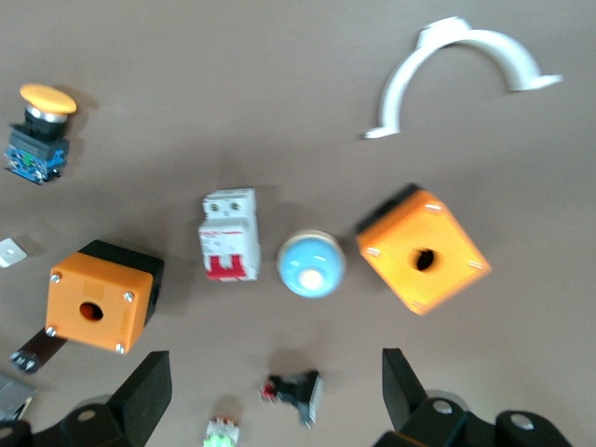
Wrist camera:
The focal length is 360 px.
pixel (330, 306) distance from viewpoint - 38.5 centimeters
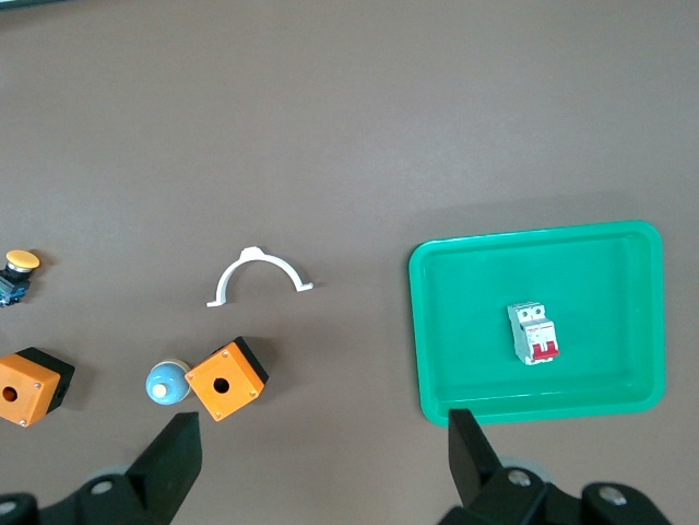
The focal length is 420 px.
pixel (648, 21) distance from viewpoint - 54.0 centimeters
